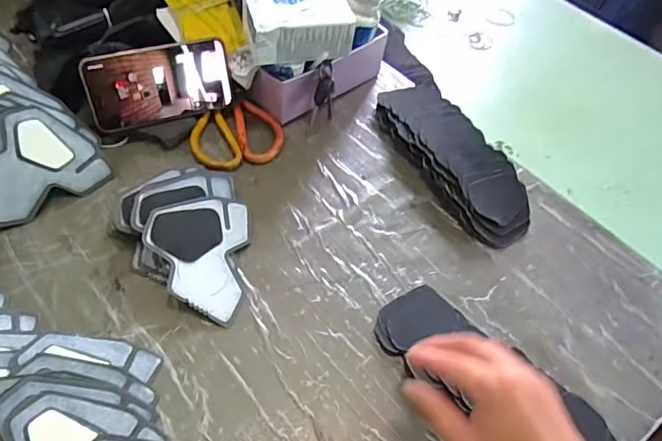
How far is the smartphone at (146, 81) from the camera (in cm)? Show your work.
Edges: (86, 98), (228, 73)
Real size across the line of sight ~ 15.8 cm
Apparent size = sqrt((228 - 86)**2 + (98 - 73)**2) = 144 px
Focal length ~ 480 px
Distance from the camera = focal length * real size / apparent size = 480 * 15.8 / 144 = 52.7 cm
